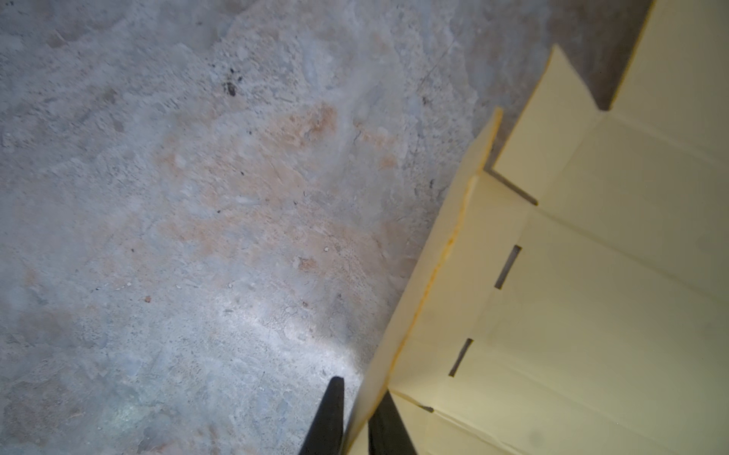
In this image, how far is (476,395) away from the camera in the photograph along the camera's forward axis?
0.118 m

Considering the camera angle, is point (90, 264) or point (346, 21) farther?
point (90, 264)

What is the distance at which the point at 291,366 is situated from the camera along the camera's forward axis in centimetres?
13.3

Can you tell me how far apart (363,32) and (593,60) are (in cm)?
9.5

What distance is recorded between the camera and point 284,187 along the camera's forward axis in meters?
0.122

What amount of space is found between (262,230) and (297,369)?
6.9 cm

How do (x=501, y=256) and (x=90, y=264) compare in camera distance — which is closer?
(x=501, y=256)

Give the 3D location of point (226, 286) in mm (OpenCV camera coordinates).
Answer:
(-64, 20, 131)

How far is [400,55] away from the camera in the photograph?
0.364 feet

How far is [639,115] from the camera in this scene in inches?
4.04

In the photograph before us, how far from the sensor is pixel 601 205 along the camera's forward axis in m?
0.105

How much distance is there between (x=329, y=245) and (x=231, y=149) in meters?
0.064

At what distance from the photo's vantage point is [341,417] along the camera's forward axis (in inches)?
2.90

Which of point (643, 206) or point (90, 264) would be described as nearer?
point (643, 206)

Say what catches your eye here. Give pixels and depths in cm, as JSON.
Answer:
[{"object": "paper box", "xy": [591, 276], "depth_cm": 10.8}]

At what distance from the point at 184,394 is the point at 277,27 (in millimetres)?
180

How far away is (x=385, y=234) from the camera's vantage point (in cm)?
12.1

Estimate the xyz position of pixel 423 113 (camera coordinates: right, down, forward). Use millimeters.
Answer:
(32, -54, 113)
